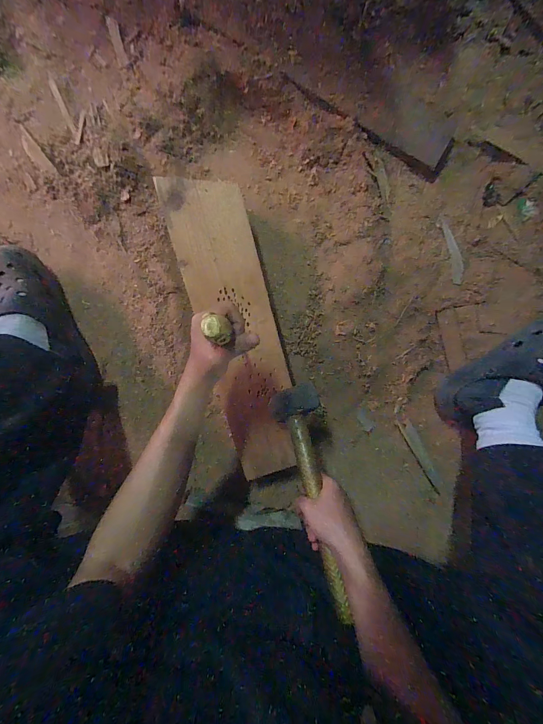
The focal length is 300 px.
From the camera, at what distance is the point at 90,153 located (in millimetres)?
516

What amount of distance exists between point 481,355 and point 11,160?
2.975 feet

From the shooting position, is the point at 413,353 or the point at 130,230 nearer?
the point at 130,230

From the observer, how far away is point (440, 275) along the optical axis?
559 mm

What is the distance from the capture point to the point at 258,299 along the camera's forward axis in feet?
1.615

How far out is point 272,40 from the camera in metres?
0.487

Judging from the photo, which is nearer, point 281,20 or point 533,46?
point 281,20

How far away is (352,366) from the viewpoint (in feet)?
1.890

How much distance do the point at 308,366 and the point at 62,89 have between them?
2.071 ft

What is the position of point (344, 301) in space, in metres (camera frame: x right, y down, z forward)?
(0.133, -0.109, 0.549)

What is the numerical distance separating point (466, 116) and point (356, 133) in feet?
0.641

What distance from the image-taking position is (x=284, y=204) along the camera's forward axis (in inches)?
21.77

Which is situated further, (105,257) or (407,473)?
(407,473)

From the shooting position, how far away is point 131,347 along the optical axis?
556 mm

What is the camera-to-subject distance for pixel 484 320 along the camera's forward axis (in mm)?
565

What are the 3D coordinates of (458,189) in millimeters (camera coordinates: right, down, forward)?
(345, -319, 560)

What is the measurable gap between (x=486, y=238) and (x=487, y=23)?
362 mm

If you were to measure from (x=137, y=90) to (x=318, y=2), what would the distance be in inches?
12.84

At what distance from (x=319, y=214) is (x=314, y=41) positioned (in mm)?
263

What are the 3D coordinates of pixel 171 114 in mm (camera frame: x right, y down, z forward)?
(-169, -418, 512)

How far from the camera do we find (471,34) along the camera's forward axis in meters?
0.523
